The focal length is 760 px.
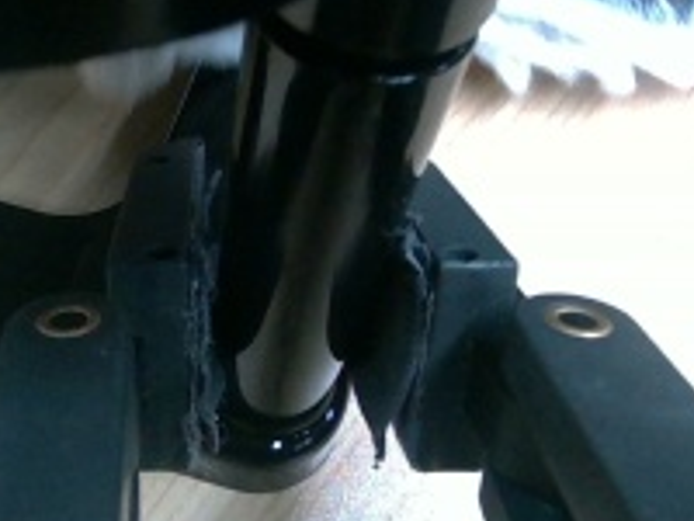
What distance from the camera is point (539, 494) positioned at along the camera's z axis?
2.93 inches

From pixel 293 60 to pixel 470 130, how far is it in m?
0.094

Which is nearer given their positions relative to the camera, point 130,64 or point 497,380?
point 497,380

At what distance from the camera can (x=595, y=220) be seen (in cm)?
14.7

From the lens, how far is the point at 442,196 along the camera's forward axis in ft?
0.300

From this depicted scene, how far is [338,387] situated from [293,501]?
0.019m

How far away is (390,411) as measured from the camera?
0.087 metres

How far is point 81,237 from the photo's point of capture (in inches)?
4.28

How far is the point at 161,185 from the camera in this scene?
0.089 meters

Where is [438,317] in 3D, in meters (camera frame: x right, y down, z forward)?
(0.009, 0.006, 0.079)

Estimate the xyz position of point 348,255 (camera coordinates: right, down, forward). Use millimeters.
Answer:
(0, -1, 80)

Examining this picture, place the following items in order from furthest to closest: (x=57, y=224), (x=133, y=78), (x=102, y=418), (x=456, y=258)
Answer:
(x=133, y=78)
(x=57, y=224)
(x=456, y=258)
(x=102, y=418)

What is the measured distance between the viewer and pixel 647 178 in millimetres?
155

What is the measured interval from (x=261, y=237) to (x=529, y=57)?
0.097 metres

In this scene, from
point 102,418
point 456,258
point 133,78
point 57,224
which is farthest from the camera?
point 133,78

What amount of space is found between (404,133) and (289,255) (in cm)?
1.8

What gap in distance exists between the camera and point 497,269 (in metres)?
0.079

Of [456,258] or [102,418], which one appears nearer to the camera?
[102,418]

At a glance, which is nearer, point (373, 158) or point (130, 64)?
point (373, 158)

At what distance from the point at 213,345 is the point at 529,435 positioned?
0.121ft

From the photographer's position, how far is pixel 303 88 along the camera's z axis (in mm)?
65

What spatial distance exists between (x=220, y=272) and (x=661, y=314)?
85 millimetres

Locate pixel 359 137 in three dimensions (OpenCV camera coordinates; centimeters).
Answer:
(0.1, -1.1, 6.8)
